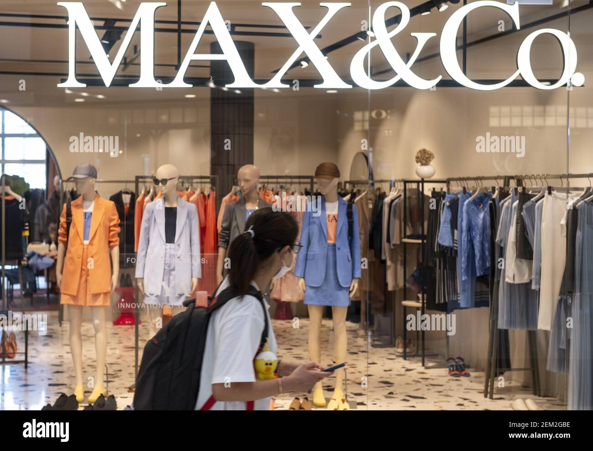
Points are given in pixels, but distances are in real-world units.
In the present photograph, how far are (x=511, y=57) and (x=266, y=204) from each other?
6.48ft

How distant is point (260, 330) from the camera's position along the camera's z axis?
2195 millimetres

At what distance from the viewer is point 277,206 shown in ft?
15.0

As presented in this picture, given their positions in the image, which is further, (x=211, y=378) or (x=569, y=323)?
(x=569, y=323)

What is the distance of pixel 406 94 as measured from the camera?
4.69 meters

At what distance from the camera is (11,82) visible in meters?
4.59

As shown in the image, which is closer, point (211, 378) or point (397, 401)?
point (211, 378)

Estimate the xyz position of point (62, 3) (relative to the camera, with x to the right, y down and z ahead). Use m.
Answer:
(-1.53, -1.45, 4.55)

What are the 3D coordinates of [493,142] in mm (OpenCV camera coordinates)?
(1366, -573, 4828)

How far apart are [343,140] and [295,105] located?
398mm

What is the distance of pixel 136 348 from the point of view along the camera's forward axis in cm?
457

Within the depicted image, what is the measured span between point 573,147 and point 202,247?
2658mm

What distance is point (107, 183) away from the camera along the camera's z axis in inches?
180

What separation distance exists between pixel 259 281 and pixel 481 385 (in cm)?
299

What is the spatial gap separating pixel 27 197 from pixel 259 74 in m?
1.74

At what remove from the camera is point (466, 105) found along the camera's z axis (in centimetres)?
478

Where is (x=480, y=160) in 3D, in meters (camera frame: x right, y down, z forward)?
(1.28, -0.45, 4.84)

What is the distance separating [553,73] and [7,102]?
3.72 meters

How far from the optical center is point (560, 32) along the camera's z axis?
4.80m

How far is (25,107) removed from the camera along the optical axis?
4.62 m

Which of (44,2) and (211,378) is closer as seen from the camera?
(211,378)
